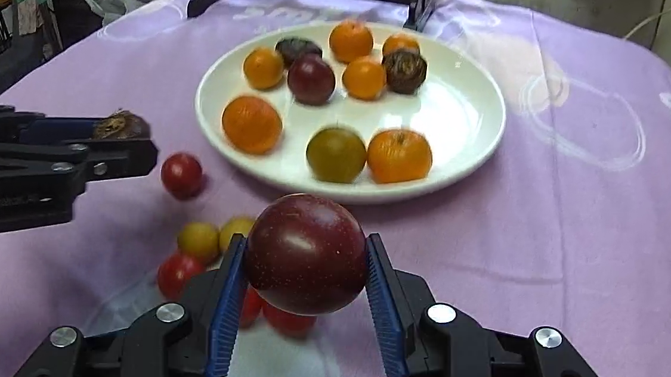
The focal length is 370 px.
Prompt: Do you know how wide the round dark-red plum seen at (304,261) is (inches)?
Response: About 1.4 in across.

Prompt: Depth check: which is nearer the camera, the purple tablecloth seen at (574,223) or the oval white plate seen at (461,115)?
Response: The closer one is the purple tablecloth.

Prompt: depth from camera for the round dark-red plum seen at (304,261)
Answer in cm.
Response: It's 10.1 cm away.

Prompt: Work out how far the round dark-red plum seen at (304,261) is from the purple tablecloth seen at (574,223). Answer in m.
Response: The distance is about 0.220 m.

